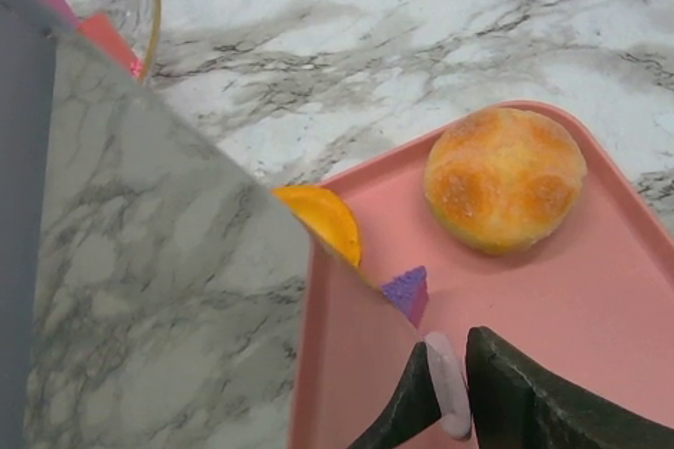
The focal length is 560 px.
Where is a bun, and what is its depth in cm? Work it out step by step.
Location: (505, 172)
Opposite edges: (449, 231), (557, 124)
Apparent size = sqrt((557 - 449)^2 + (231 - 124)^2) = 152 px
Physical size: about 6.5 cm
Depth = focal length * physical size / apparent size = 560 * 6.5 / 152 = 23.9 cm
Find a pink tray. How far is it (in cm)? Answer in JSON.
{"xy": [607, 301], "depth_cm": 23.3}
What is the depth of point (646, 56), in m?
0.28
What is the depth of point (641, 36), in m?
0.29
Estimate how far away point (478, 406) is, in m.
0.13
